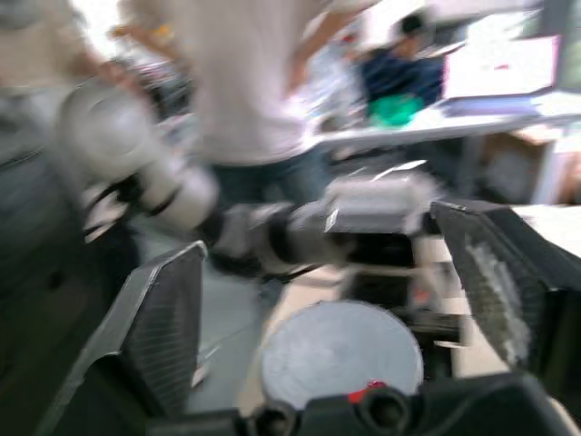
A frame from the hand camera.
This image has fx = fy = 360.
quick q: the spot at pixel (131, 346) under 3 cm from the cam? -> no
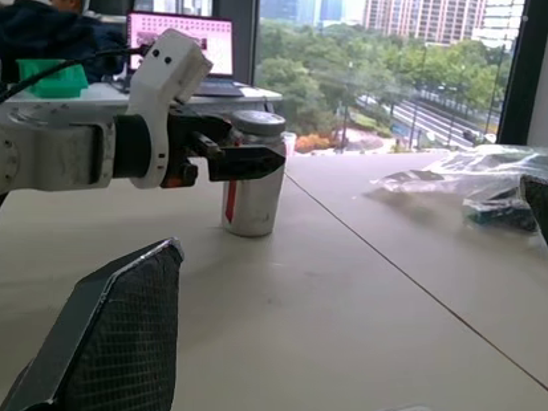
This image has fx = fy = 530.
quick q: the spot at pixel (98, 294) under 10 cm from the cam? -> yes
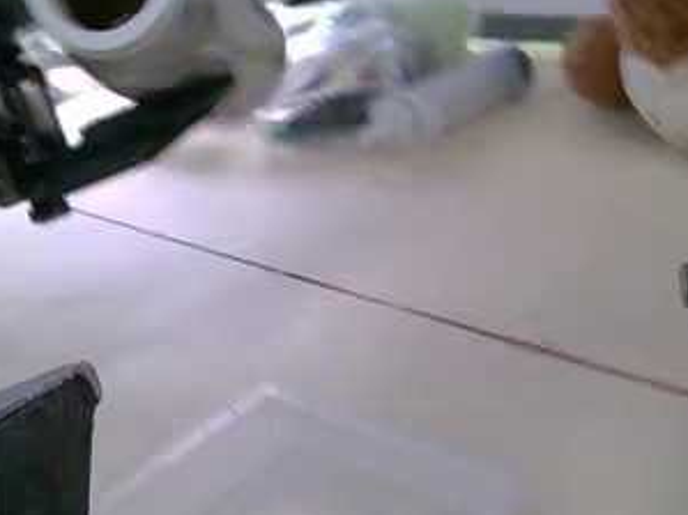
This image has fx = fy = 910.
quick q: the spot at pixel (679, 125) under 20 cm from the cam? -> no
